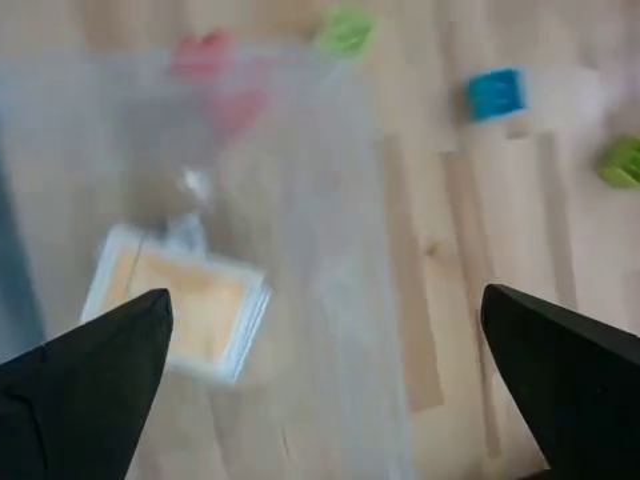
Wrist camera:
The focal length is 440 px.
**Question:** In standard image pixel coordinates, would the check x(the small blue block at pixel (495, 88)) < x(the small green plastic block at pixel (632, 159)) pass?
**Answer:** yes

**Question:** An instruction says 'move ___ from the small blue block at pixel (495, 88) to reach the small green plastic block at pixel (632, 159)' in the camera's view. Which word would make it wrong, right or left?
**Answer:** left

